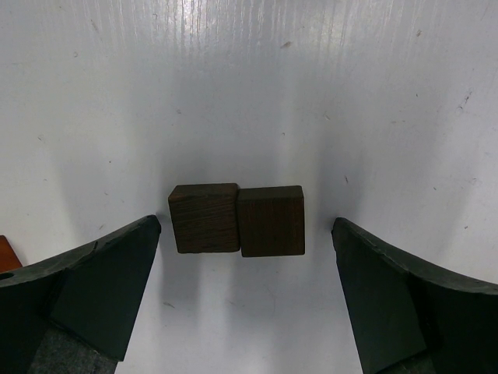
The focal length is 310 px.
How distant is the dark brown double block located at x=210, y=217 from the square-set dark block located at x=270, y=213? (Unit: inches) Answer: 1.1 in
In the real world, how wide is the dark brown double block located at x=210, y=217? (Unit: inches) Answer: 1.2 in
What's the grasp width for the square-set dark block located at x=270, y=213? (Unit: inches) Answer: 1.1 in
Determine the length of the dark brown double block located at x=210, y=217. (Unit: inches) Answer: 2.3 in
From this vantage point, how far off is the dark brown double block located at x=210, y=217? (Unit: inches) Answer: 5.4 in
